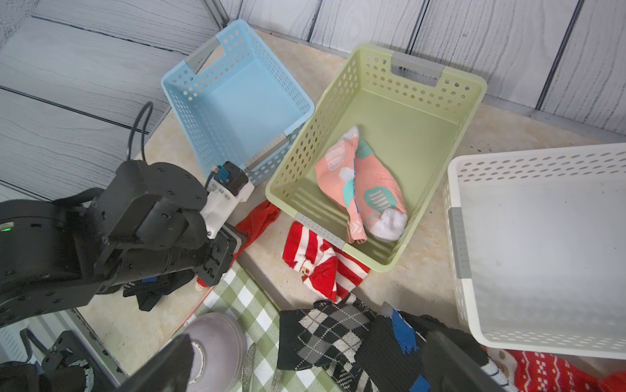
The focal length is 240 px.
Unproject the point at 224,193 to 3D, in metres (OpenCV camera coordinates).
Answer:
(-0.112, -0.002, 0.301)

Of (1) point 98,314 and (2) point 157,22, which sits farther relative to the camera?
(2) point 157,22

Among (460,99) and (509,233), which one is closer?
(509,233)

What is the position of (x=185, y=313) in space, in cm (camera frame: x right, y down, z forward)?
(-22.4, 19.3, 40.8)

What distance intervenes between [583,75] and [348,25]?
0.368m

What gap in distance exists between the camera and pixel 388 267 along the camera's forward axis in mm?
290

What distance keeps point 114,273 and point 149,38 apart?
535 millimetres

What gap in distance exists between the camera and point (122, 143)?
564 millimetres

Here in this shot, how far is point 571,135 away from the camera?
14.49 inches

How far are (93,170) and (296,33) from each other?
0.550m

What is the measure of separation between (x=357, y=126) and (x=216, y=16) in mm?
492

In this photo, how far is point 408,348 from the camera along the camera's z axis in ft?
0.905

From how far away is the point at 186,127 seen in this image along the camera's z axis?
0.435 m

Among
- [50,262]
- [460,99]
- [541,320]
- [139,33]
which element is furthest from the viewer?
[139,33]

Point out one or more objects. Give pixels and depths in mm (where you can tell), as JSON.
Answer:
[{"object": "single pink sock", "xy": [364, 183], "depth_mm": 379}, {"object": "red-and-white striped sock", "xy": [320, 264], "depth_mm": 349}, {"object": "blue basket", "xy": [196, 117]}, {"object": "white basket", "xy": [459, 235], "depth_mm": 283}, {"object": "green basket", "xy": [328, 124], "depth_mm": 422}]

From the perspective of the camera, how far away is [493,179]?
1.174ft

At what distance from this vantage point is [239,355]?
34.5 centimetres

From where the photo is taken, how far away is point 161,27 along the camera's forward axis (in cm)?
54.0
